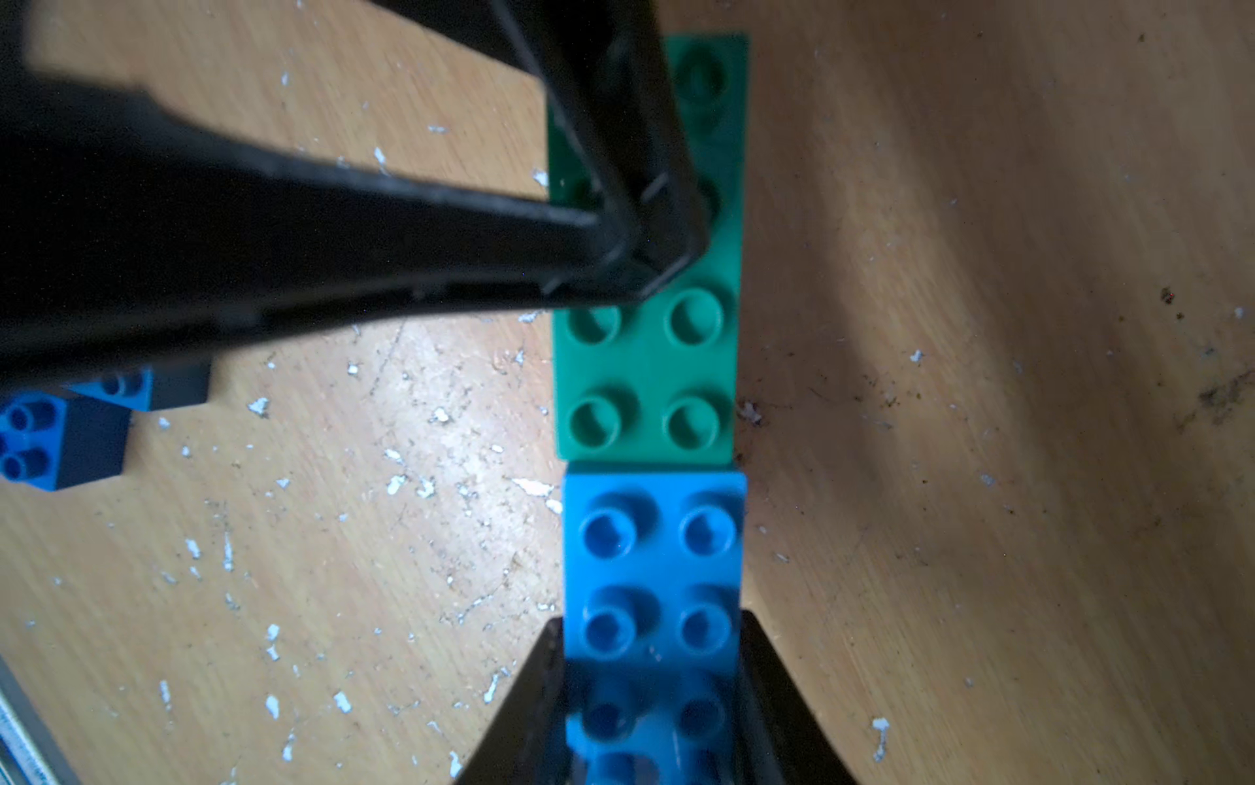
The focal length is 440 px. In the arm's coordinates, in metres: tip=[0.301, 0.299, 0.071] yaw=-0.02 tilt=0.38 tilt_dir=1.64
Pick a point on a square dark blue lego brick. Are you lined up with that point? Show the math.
Square dark blue lego brick: pixel (651, 527)
Where the gripper would land: (635, 640)
Gap right in the image ≈ 0.003 m
Gap up in the image ≈ 0.032 m
Image right, in the arm's axes = (cos(yaw), sin(yaw)) = (cos(-0.02), sin(-0.02)) = (1.000, -0.020)
Image up, in the arm's axes = (-sin(yaw), cos(yaw)) = (0.020, 1.000)
Move = gap right × image right + gap up × image up = 0.003 × (1.000, -0.020) + 0.032 × (0.020, 1.000) = (0.004, 0.032) m
Goal = tip + move = (0.301, 0.299) + (0.004, 0.032) = (0.305, 0.331) m
Distance to move = √(0.004² + 0.032²) = 0.032 m
Lined up (within 0.02 m)? 0.032 ≥ 0.02, so no
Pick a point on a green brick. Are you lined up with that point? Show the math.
Green brick: pixel (642, 361)
Where the gripper would land: (635, 640)
Gap right in the image ≈ 0.002 m
Gap up in the image ≈ 0.056 m
Image right, in the arm's axes = (cos(yaw), sin(yaw)) = (cos(-0.02), sin(-0.02)) = (1.000, -0.020)
Image up, in the arm's axes = (-sin(yaw), cos(yaw)) = (0.020, 1.000)
Move = gap right × image right + gap up × image up = 0.002 × (1.000, -0.020) + 0.056 × (0.020, 1.000) = (0.003, 0.056) m
Goal = tip + move = (0.301, 0.299) + (0.003, 0.056) = (0.304, 0.355) m
Distance to move = √(0.003² + 0.056²) = 0.056 m
Lined up (within 0.02 m)? 0.056 ≥ 0.02, so no
